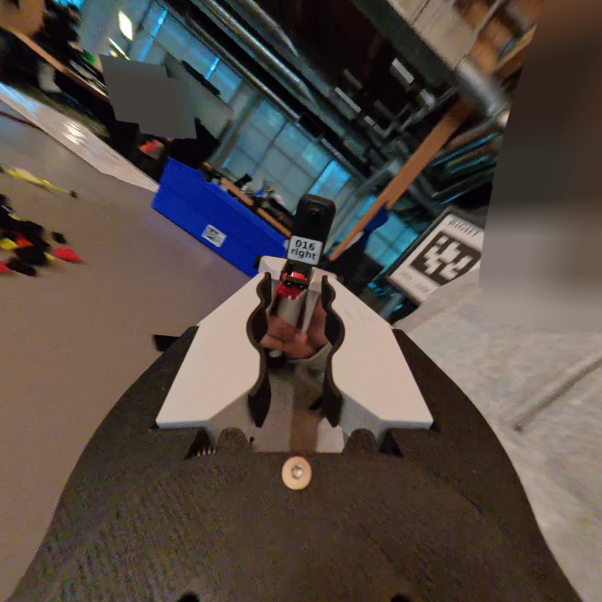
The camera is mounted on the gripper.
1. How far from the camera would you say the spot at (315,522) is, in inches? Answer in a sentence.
Seen from the camera, the spot at (315,522) lies at a depth of 1.7 inches.
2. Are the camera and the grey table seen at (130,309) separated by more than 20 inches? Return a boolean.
false
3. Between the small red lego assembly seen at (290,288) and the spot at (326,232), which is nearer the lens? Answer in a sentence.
Out of the spot at (326,232) and the small red lego assembly seen at (290,288), closest to the camera is the small red lego assembly seen at (290,288).
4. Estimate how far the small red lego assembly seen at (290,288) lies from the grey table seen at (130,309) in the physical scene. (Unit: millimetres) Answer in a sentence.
As the crow flies, the grey table seen at (130,309) to the small red lego assembly seen at (290,288) is 168 millimetres.
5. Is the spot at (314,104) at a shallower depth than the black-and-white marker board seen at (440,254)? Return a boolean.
false
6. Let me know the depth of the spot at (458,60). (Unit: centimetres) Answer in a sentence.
The spot at (458,60) appears at a camera distance of 205.3 centimetres.
